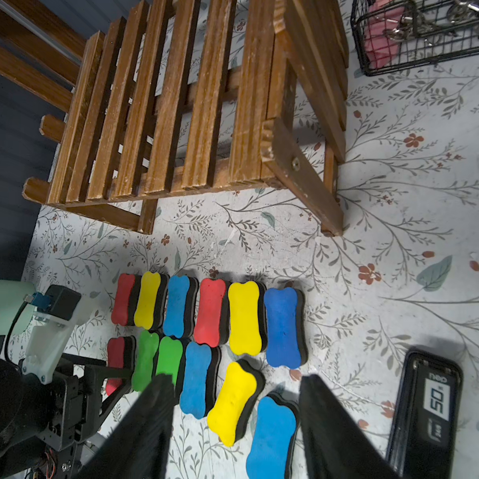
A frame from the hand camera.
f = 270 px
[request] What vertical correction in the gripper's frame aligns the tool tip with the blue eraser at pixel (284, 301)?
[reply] 8.9 cm down
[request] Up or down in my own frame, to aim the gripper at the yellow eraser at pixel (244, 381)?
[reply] down
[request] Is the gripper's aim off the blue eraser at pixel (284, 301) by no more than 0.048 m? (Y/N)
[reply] N
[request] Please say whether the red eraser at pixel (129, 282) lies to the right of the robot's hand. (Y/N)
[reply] N
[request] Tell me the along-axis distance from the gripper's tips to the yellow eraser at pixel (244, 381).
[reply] ~12.2 cm
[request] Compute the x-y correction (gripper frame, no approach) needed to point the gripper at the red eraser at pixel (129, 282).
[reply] 16.7 cm left, then 15.2 cm down
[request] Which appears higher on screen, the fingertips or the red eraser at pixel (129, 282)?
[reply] the red eraser at pixel (129, 282)
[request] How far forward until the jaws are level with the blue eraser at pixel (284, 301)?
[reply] ~15.2 cm
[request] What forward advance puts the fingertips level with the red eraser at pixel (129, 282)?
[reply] ~26.9 cm
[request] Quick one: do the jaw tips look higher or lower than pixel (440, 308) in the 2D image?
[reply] lower
